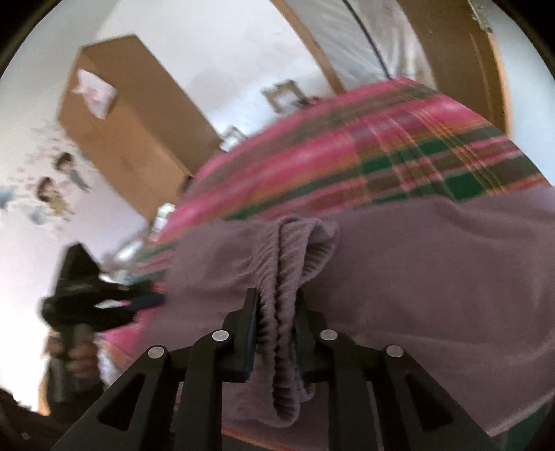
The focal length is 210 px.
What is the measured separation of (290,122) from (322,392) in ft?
2.040

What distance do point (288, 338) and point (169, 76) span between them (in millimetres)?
1890

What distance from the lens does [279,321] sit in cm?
10.1

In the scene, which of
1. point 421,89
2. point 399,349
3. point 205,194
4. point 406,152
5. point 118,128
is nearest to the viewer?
point 399,349

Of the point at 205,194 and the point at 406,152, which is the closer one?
the point at 406,152

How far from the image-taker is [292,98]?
1.159 m

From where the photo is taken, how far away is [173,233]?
0.468 metres

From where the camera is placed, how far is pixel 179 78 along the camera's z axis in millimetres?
1208

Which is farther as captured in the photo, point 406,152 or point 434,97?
point 434,97

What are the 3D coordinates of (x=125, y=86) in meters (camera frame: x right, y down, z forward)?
(-0.950, -0.947, 0.829)

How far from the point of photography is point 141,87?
3.082 feet

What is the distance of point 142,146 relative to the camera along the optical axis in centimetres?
109.8

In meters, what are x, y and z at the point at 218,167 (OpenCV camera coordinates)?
(-0.186, -0.221, 0.636)

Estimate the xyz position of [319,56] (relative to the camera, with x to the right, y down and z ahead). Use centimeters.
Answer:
(27.6, -116.2, 99.1)

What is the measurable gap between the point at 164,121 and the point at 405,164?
57.07 inches

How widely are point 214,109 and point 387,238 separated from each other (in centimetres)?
172.6

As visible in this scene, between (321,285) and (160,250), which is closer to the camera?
(321,285)

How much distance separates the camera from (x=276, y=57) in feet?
3.426

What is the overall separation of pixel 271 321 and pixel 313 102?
138.0cm

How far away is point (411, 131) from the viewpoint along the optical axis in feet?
0.741

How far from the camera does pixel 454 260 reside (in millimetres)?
102

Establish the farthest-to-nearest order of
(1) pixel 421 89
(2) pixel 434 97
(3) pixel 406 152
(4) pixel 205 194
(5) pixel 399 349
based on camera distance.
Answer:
(4) pixel 205 194 → (1) pixel 421 89 → (2) pixel 434 97 → (3) pixel 406 152 → (5) pixel 399 349

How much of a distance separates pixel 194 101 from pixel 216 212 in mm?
1535
